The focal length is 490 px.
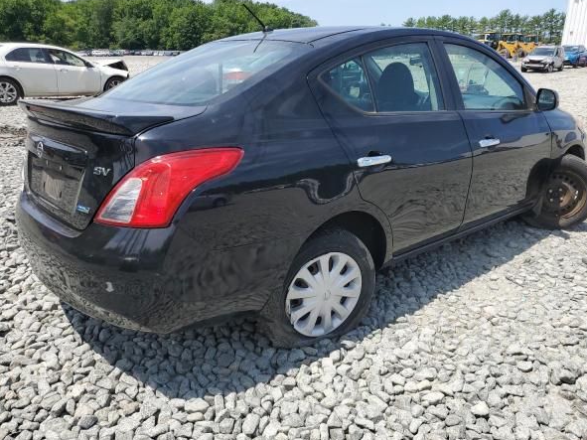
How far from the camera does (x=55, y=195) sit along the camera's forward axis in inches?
92.8

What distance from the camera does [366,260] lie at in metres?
2.78

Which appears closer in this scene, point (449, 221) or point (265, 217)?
point (265, 217)

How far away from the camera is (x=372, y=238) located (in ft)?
9.76

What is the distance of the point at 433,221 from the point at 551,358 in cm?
104

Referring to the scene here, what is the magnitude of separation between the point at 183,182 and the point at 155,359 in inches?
44.5

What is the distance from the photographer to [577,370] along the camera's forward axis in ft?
8.42

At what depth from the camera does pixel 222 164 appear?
2.11m

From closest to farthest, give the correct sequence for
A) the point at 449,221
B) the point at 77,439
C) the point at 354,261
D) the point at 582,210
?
the point at 77,439, the point at 354,261, the point at 449,221, the point at 582,210

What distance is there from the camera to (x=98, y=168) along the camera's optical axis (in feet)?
6.86

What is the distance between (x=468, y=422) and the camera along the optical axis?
2.23m

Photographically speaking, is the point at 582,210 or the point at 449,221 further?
the point at 582,210

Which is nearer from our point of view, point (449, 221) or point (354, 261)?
point (354, 261)

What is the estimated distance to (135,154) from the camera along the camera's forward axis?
6.60 ft

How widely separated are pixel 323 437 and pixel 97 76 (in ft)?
43.2

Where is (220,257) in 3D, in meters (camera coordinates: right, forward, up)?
(-0.32, 2.15, -0.17)

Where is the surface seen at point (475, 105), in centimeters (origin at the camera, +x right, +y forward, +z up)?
(128, 343, 80)

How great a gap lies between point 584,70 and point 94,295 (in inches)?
1600

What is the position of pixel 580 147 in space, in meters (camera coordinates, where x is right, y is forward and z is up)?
(2.66, 4.50, 0.67)

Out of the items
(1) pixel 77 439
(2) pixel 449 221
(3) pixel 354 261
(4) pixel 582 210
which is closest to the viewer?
(1) pixel 77 439

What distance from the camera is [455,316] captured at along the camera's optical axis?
10.2 ft

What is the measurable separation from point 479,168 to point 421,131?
0.67 m

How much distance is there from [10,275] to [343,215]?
97.5 inches
